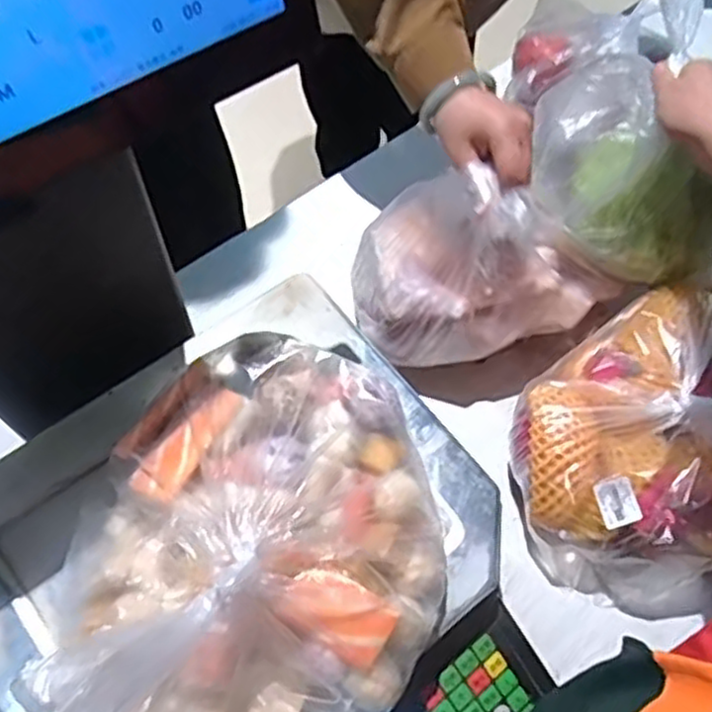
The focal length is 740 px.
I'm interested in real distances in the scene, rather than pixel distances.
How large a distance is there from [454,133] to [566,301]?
0.20 m

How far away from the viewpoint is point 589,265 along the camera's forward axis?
0.71m

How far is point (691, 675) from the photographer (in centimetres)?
30.8

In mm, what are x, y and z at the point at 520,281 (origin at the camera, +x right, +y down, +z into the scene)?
(149, -67, 663)

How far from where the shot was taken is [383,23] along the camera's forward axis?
646mm

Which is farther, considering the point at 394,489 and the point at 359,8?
the point at 359,8

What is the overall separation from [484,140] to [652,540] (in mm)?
355

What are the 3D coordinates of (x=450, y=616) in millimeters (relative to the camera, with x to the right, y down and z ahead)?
(65, 179, 502)

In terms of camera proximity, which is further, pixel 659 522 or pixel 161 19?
pixel 659 522

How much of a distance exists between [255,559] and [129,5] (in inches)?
11.11

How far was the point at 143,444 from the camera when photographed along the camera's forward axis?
488 mm

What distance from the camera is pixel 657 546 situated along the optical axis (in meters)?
0.59

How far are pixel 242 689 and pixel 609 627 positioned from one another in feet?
1.17

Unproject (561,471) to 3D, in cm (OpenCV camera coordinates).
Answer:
(17.4, 9.8, 61.7)

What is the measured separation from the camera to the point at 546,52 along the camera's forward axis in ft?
2.85

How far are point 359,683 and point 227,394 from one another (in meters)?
0.20

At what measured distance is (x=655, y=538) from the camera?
1.929ft

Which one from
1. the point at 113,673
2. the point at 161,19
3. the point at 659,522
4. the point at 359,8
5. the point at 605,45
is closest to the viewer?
the point at 113,673

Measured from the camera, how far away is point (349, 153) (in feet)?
4.67

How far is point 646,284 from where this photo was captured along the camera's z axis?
71.9 cm

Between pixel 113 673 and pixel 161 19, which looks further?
pixel 161 19

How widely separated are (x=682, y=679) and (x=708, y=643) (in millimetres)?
50

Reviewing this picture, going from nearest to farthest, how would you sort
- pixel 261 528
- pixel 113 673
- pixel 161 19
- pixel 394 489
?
pixel 113 673, pixel 161 19, pixel 261 528, pixel 394 489
